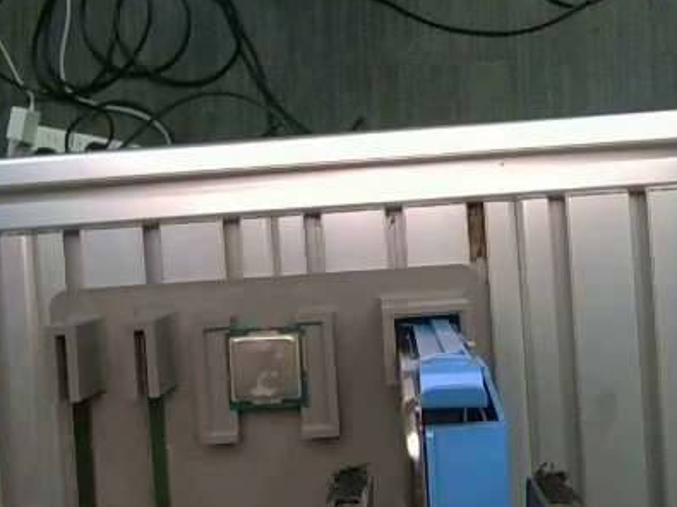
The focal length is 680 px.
Can you measure the grey holder near (343, 309) to the disk near (467, 456)?
15.7 centimeters
Would you say pixel (523, 314) or the disk near (467, 456) is farther from the camera?
pixel (523, 314)
Less than 16 centimeters from the camera: is that where pixel (506, 237) is? Return a boolean.
false
From the camera, how far is pixel (125, 216)?
33.9 centimeters
How far apart, point to point, are pixel (559, 276) and pixel (252, 432)?
16.5 centimeters
Is the grey holder near (343, 309) nearer than 60 centimeters to the camera or not? Return a boolean.
true
What's the camera depth reading for pixel (559, 276)?
32.4 centimeters
